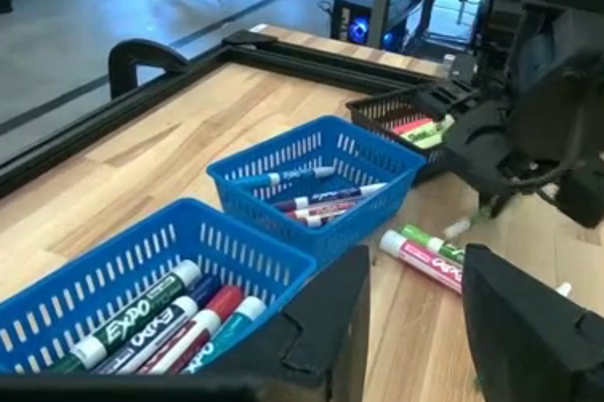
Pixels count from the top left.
What is the vertical displacement of the green Expo marker seen at (124, 325) from the gripper axis in the end effector's frame? Answer: 0.131 m down
Do you know how far the fingertips are from the pink marker seen at (398, 247)? Answer: 0.306 m
In the photo, does the green Expo marker seen at (124, 325) appear to the left of the hand? Reply YES or NO. Answer: YES
